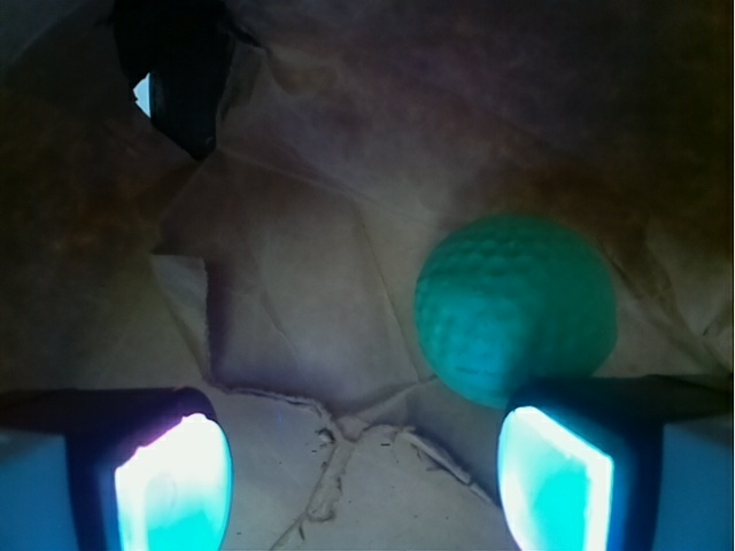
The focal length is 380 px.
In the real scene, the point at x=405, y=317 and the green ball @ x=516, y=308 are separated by 4 cm, point to point.
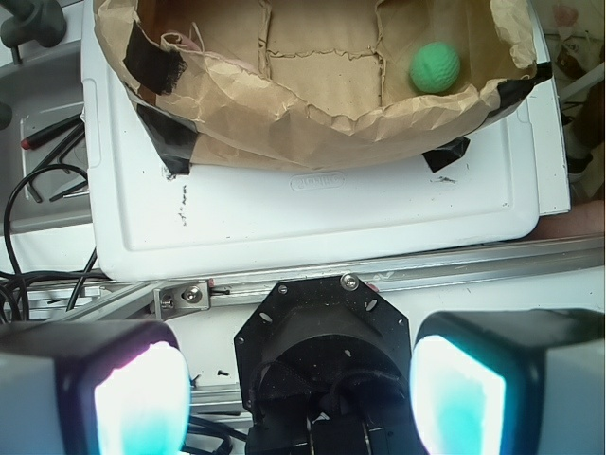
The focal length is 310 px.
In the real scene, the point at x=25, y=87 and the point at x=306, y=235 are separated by 33 cm, point to point.
